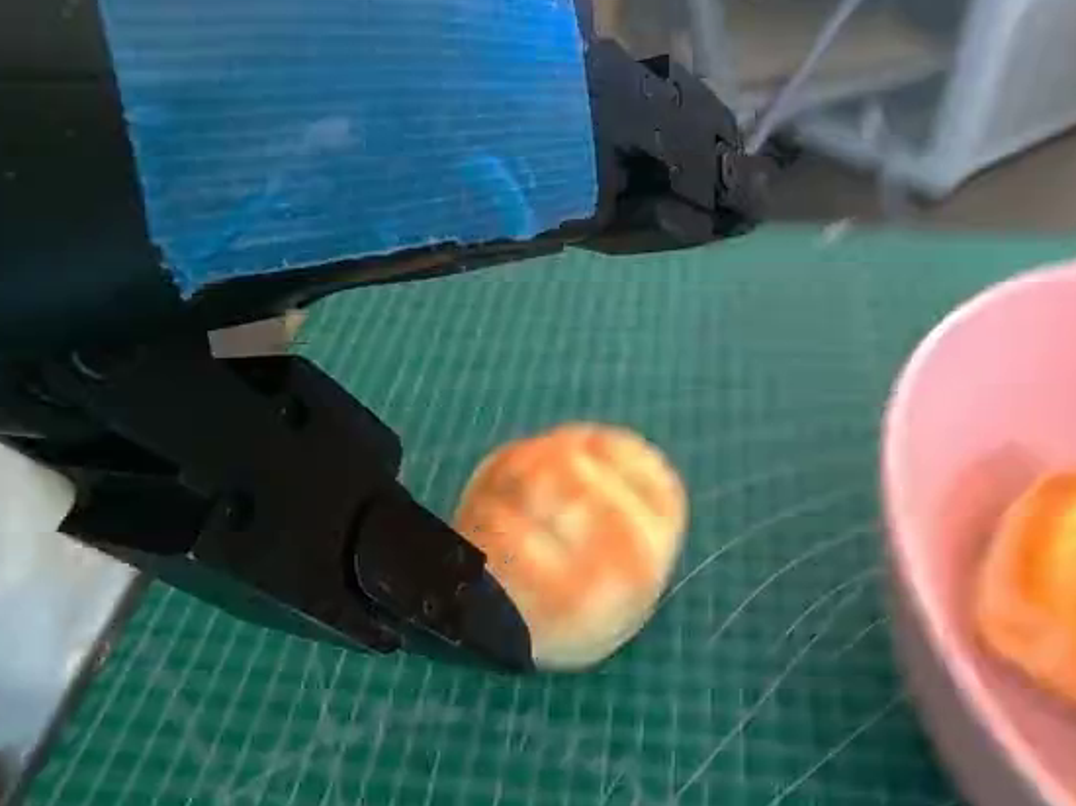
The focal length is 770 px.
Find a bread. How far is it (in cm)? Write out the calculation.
Pixel: (574, 511)
Opposite edges: (531, 439), (641, 628)
Size in pixels = √((641 − 531)² + (628 − 439)²) = 219 px
True size ≈ 6.7 cm
Distance = focal length × true size ÷ size in pixels = 770 × 6.7 ÷ 219 = 23.6 cm
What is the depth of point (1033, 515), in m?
0.209
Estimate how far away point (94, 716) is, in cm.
23.3
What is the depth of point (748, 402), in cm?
31.8
